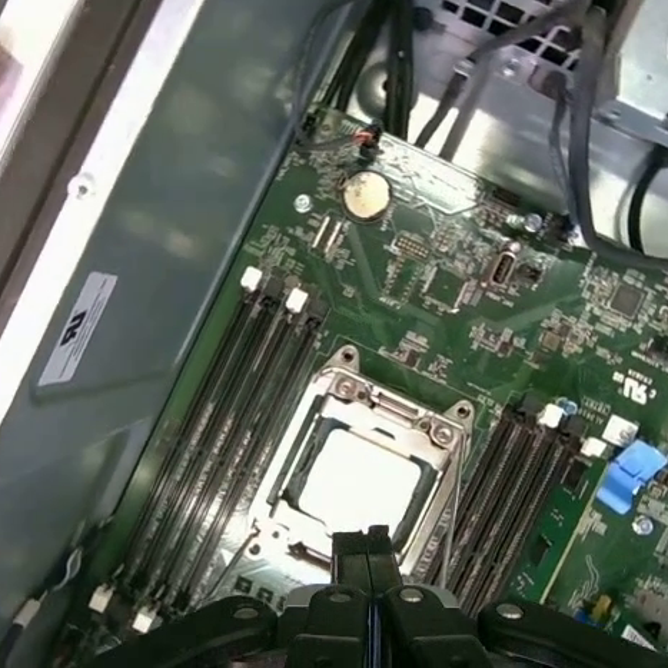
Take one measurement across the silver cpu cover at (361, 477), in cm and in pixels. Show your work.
Actual span: about 7.8 cm
Edges: (322, 561), (400, 396)
Span in the image = sqrt((400 - 322)^2 + (561 - 396)^2) = 183 px
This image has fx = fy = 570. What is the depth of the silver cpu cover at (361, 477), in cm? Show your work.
Distance from the camera = focal length * actual span / span in the image = 570 * 7.8 / 183 = 24.3 cm
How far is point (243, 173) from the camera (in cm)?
21.5
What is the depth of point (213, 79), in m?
0.15
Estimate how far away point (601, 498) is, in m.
0.24
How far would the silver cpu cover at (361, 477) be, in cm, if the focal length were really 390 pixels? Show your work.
Distance from the camera = focal length * actual span / span in the image = 390 * 7.8 / 183 = 16.6 cm
